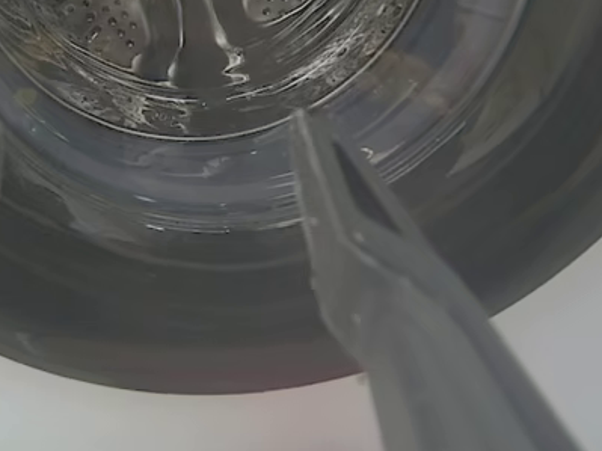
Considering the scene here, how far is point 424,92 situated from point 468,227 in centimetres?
7.9

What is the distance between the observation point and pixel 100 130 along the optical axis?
0.42 metres

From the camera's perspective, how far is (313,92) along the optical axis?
45.4 cm

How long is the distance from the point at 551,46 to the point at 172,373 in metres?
0.27

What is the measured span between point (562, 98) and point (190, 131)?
0.20 m

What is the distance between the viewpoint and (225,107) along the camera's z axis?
0.45 meters

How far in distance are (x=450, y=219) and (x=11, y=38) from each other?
25.9 cm

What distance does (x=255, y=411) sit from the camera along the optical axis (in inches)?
20.97

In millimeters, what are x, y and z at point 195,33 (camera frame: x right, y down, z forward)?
(-60, -110, 415)

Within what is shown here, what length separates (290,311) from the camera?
1.431 feet

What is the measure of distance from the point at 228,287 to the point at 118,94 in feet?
0.42

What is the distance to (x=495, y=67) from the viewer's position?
1.350ft

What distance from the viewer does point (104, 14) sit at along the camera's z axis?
392 mm

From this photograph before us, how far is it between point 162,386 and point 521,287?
210mm

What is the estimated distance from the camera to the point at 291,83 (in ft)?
1.47

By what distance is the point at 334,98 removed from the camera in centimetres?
45.6

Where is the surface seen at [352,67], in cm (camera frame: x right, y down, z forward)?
(3.1, -9.5, 44.9)

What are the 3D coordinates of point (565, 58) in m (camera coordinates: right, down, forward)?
(0.132, -0.086, 0.393)
